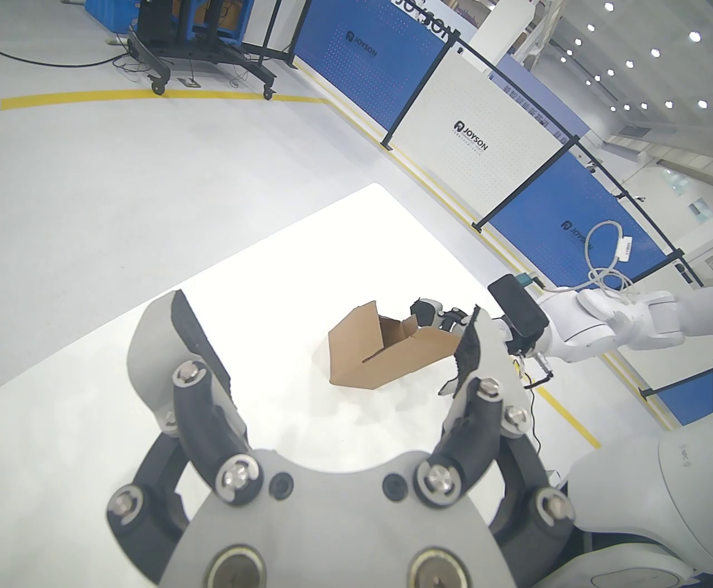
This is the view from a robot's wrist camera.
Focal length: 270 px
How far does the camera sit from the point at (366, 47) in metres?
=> 2.6
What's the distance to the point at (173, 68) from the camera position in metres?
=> 1.8
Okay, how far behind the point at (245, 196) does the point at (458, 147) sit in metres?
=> 1.3
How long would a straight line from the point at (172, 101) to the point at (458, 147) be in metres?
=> 2.6
